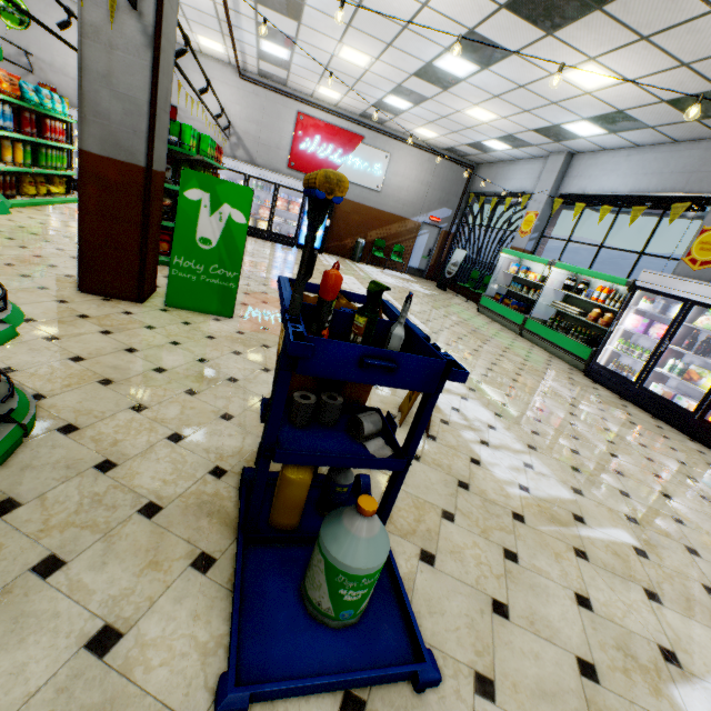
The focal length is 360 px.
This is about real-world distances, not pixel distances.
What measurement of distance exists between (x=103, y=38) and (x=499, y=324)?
992 cm

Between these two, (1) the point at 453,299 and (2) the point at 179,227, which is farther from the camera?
(1) the point at 453,299

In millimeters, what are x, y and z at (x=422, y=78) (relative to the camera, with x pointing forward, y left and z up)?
(8258, -1561, 6439)

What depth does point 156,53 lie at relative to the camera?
353cm

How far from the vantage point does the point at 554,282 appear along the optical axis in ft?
30.8

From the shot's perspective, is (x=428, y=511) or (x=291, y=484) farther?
(x=428, y=511)

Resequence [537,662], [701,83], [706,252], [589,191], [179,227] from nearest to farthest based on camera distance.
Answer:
[537,662], [179,227], [701,83], [706,252], [589,191]

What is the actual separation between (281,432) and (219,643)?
87 centimetres

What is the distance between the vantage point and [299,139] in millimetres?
12781

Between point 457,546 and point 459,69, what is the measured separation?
8.85m

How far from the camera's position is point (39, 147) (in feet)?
25.5

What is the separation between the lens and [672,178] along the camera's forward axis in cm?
759

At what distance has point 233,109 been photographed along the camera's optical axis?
474 inches

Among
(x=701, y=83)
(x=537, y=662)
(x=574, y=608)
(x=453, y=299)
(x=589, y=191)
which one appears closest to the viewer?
(x=537, y=662)

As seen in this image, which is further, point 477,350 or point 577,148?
point 577,148

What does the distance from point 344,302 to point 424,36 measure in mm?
6992

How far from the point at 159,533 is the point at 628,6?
7.38 meters

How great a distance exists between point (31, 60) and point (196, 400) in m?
14.4

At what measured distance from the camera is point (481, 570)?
215 centimetres

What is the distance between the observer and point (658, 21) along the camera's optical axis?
456 centimetres

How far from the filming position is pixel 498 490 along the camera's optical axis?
295cm

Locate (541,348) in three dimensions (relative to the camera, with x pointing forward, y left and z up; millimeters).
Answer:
(8945, -4682, 182)

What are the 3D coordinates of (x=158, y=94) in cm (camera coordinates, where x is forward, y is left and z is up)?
(371, 206, 272)
